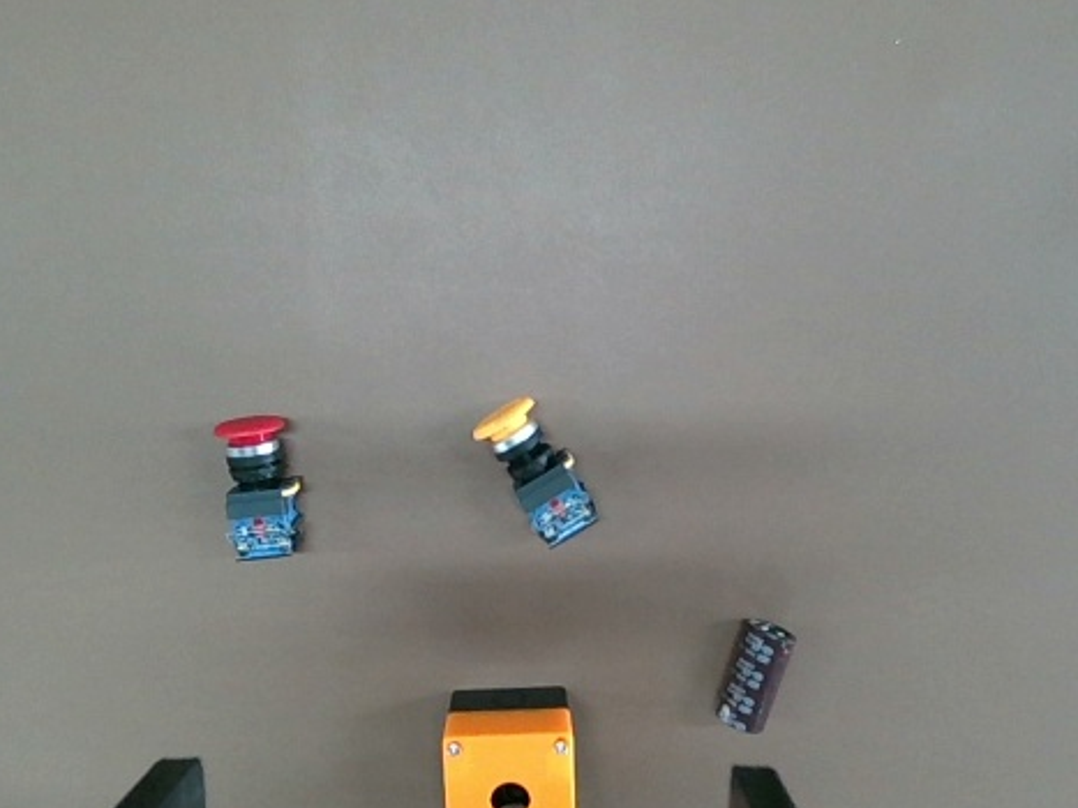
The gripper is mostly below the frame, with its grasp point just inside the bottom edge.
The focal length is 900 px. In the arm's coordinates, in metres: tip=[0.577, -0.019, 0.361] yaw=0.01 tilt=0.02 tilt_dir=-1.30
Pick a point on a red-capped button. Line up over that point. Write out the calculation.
Red-capped button: at (243, 430)
Spot straight below the gripper: (506, 479)
Gap right in the image ≈ -0.145 m
Gap up in the image ≈ 0.033 m
Image right, in the arm's axes = (cos(yaw), sin(yaw)) = (cos(0.01), sin(0.01)) = (1.000, 0.010)
Image up, in the arm's axes = (-sin(yaw), cos(yaw)) = (-0.010, 1.000)
Move = gap right × image right + gap up × image up = -0.145 × (1.000, 0.010) + 0.033 × (-0.010, 1.000) = (-0.145, 0.032) m
New position = tip + move = (0.577, -0.019) + (-0.145, 0.032) = (0.432, 0.013) m
Length of the move = √((-0.145)² + 0.032²) = 0.148 m
Lined up to begin with (within 0.02 m)? 0.148 ≥ 0.02, so no
